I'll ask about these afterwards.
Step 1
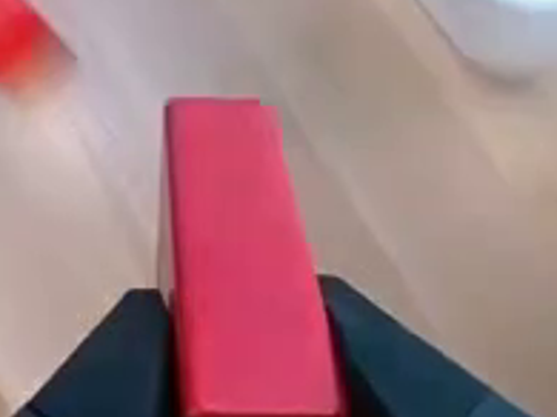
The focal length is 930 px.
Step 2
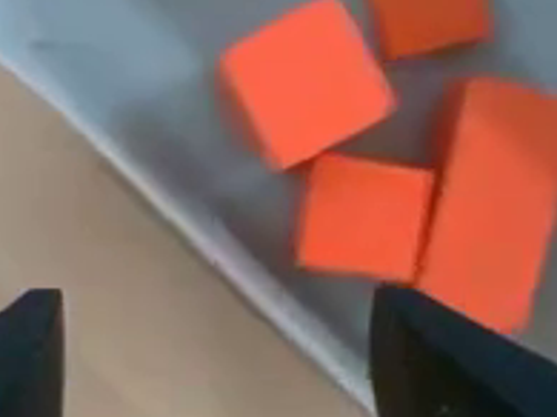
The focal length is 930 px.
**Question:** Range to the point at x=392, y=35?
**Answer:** 25.5 cm

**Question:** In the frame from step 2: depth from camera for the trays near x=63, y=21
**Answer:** 25.6 cm

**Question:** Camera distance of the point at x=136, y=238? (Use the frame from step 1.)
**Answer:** 31.7 cm

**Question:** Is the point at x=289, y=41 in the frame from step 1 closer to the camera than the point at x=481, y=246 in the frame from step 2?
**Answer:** no

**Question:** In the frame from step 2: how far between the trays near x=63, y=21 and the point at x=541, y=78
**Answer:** 13.6 cm

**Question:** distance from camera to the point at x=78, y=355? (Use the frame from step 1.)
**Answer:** 8.4 cm

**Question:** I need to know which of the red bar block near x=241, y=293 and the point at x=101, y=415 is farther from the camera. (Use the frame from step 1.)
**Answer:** the red bar block near x=241, y=293

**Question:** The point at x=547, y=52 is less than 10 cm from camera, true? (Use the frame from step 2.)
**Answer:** no

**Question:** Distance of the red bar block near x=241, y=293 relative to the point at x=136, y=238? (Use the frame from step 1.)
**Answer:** 22.8 cm

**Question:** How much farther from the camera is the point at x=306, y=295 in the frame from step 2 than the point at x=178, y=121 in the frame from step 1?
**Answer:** 15.5 cm

